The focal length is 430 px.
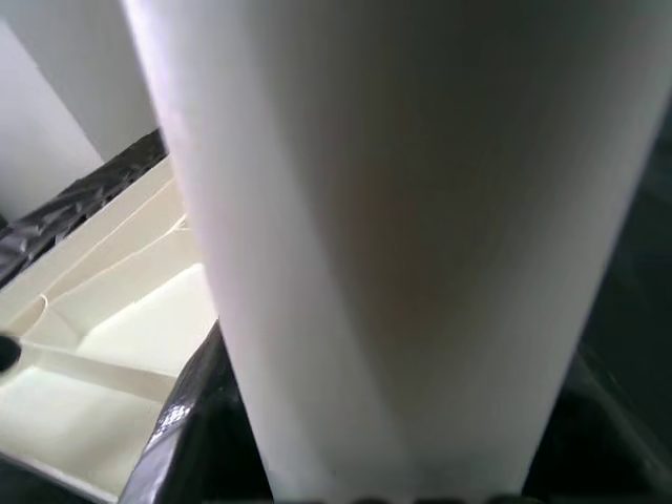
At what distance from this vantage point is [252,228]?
5.0cm

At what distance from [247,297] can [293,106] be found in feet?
0.085

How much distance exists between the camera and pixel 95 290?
0.304 metres

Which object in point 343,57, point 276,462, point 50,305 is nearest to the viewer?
point 343,57

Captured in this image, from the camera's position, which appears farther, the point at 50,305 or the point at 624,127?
the point at 50,305

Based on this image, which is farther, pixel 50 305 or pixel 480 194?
pixel 50 305

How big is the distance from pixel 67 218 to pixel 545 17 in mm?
671

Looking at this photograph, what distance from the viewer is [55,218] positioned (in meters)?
0.599

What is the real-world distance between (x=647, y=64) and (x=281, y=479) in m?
0.069

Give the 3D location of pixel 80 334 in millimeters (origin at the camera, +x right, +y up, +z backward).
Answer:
(-180, -61, -297)

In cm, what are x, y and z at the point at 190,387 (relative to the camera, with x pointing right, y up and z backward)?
(-2.2, -2.1, -6.4)

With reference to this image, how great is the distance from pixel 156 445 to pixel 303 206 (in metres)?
0.040

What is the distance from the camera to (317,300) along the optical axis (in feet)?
0.170

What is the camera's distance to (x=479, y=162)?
0.044 meters

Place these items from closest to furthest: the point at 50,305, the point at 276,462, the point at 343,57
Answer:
the point at 343,57, the point at 276,462, the point at 50,305

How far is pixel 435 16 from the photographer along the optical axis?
38 mm

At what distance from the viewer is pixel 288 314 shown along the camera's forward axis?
0.178 ft

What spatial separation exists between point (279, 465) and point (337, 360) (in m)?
0.021

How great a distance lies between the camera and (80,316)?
298 millimetres

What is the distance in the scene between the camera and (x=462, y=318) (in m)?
0.052

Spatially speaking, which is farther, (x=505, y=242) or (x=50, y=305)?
(x=50, y=305)

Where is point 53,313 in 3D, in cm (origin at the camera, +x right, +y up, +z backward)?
(-19.4, -4.5, -28.9)
